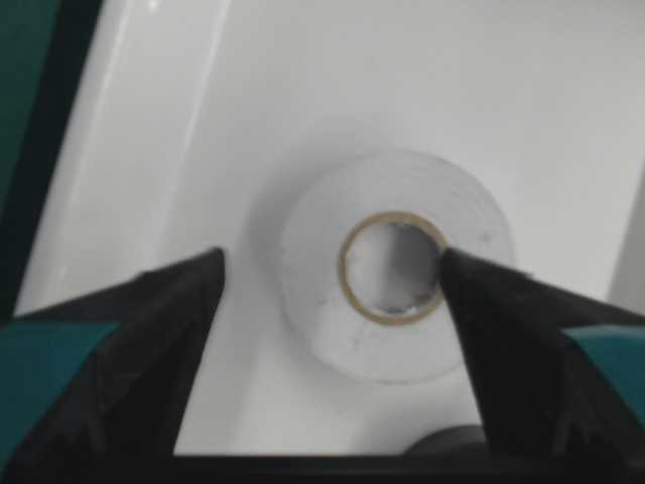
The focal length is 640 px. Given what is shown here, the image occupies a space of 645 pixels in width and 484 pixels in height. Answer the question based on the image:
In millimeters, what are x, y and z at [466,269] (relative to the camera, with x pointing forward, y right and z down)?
(142, 34, 7)

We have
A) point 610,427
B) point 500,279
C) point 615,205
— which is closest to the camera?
point 610,427

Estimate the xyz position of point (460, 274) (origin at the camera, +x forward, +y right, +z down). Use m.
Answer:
(0.146, 0.034, 0.008)

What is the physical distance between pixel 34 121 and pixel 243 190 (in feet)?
0.260

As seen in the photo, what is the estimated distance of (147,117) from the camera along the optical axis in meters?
0.207

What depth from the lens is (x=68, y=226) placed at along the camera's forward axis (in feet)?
0.607

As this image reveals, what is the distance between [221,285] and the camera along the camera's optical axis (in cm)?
16.4

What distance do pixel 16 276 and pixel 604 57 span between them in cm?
22.2

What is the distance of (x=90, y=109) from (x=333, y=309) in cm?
9.5

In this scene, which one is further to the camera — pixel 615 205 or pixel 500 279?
pixel 615 205

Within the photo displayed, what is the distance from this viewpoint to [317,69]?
225 mm

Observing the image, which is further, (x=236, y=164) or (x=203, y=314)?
(x=236, y=164)

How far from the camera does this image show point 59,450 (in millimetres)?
88

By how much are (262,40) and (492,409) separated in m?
0.151

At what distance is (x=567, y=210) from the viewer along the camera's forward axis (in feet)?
0.730

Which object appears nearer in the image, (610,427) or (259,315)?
(610,427)

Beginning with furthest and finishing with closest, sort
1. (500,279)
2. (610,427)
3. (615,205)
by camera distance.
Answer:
(615,205)
(500,279)
(610,427)

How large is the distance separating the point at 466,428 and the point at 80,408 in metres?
0.162

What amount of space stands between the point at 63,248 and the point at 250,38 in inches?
3.82

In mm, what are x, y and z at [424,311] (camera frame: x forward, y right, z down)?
(205, 36, 24)

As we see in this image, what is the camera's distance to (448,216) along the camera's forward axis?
204mm

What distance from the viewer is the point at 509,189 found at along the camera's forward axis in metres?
0.223

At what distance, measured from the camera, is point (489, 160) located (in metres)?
0.223
